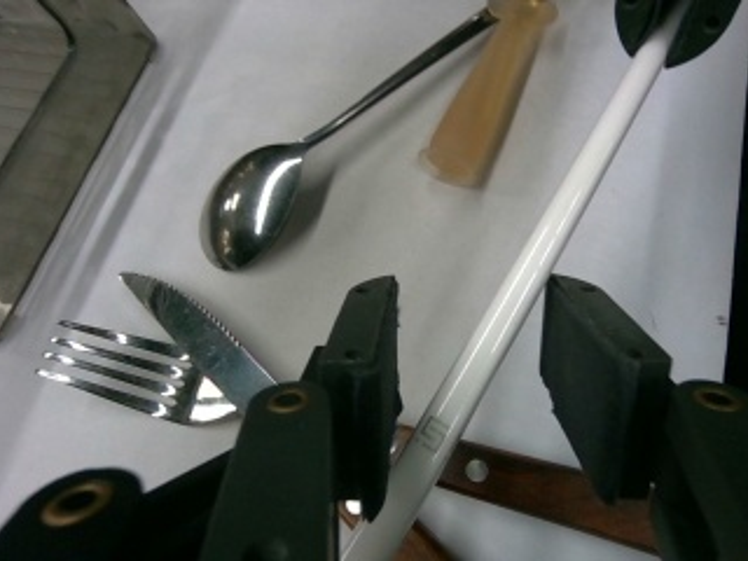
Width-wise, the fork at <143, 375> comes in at 0.9 inches.
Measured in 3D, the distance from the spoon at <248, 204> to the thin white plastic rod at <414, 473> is 5.4 inches.
